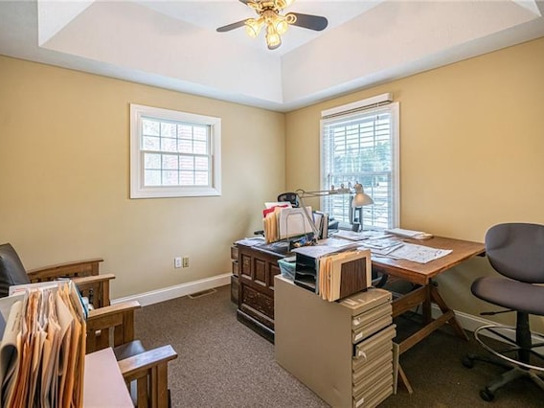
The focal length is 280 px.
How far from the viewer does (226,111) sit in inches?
147

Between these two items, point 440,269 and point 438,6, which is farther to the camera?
point 438,6

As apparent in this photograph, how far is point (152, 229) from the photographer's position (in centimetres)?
321

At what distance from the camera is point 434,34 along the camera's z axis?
239 centimetres

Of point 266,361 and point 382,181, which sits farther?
point 382,181

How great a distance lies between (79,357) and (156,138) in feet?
9.46

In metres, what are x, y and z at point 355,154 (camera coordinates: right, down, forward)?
(1.03, -0.61, 3.47)

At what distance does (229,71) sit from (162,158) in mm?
1287

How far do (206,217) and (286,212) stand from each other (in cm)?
162

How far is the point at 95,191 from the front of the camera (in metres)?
2.84

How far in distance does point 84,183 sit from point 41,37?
4.10 feet

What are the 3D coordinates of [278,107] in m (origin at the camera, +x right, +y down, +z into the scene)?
(0.09, -1.40, 4.09)

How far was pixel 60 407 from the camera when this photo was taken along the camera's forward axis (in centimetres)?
73

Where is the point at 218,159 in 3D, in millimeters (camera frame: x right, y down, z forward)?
(-697, -584, 3672)

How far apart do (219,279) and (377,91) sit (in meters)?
3.00

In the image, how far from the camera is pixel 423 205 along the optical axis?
9.53ft

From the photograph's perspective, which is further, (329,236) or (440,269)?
(329,236)

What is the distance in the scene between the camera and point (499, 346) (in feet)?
7.63

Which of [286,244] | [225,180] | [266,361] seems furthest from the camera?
[225,180]

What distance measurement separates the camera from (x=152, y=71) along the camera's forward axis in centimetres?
278

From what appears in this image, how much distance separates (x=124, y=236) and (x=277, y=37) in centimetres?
247

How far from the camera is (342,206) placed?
374 centimetres

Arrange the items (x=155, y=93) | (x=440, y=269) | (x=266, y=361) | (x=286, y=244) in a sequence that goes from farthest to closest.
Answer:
1. (x=155, y=93)
2. (x=286, y=244)
3. (x=266, y=361)
4. (x=440, y=269)
